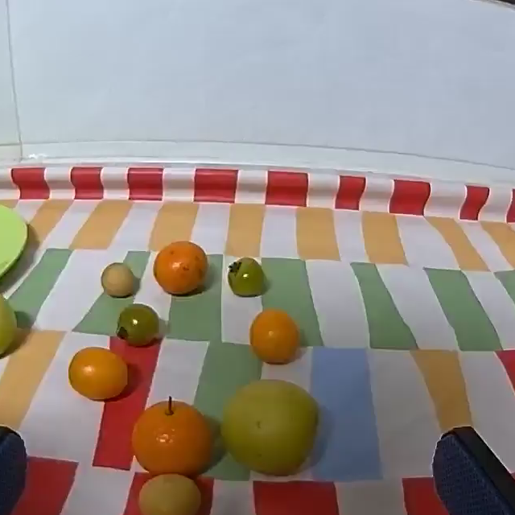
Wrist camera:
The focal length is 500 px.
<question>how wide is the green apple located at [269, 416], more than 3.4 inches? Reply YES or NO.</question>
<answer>NO</answer>
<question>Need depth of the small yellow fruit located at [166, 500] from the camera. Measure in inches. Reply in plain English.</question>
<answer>It's 8.2 inches away.</answer>
